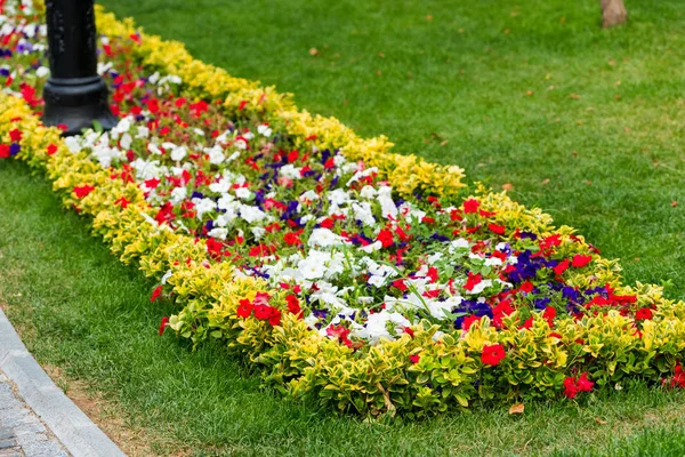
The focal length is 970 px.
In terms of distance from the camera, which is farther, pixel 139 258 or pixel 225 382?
pixel 139 258

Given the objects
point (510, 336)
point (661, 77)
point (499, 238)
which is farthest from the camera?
point (661, 77)

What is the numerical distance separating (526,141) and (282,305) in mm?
3955

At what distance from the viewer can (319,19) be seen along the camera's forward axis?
512 inches

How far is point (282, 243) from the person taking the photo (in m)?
6.28

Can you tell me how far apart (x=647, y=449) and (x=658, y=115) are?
207 inches

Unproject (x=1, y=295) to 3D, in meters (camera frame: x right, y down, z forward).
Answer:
(-2.02, 0.40, 5.78)

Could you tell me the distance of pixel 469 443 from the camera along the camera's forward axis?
13.9 feet

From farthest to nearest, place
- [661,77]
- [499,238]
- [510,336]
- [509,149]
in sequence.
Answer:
[661,77], [509,149], [499,238], [510,336]

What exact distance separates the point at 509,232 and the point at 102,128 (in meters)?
3.96

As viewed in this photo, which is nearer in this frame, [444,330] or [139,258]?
[444,330]

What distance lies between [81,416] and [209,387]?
614 mm

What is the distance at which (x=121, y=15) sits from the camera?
13922mm

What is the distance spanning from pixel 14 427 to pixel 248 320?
1.19m

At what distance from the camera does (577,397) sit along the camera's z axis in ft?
14.9

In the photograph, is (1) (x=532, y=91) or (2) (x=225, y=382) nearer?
(2) (x=225, y=382)

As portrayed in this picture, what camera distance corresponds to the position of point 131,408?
4.58 metres

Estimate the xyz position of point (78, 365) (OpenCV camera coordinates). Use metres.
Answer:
(-1.35, 0.70, 4.98)

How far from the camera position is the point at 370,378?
441 cm

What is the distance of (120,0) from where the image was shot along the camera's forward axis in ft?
48.6

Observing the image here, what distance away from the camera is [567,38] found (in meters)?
11.1

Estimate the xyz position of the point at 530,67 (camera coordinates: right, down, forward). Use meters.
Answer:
(2.00, -1.71, 10.38)

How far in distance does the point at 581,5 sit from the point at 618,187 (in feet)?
18.2
